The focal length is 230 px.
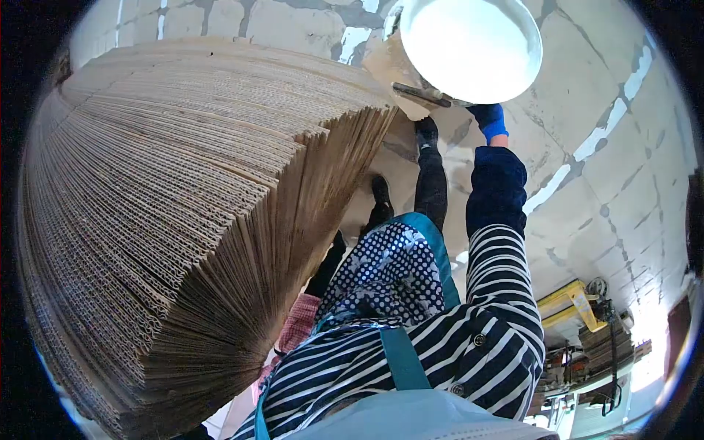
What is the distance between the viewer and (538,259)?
1.143 m

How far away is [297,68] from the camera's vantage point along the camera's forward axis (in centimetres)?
46.5

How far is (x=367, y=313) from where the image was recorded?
18.20 inches

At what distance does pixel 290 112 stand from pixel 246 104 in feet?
0.199

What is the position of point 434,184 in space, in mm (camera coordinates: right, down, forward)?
(245, -133, 698)

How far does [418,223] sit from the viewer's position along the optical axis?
59.8 centimetres

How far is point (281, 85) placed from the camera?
30.0 centimetres

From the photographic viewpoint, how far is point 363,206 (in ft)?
3.552

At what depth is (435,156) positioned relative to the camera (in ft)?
2.512

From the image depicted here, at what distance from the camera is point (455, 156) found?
2.881 feet

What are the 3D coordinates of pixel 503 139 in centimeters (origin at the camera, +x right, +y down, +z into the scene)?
(32.3, -19.0, 40.1)

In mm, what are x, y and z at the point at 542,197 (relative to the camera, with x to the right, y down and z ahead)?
(909, -136, 837)

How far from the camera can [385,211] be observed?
43.18 inches
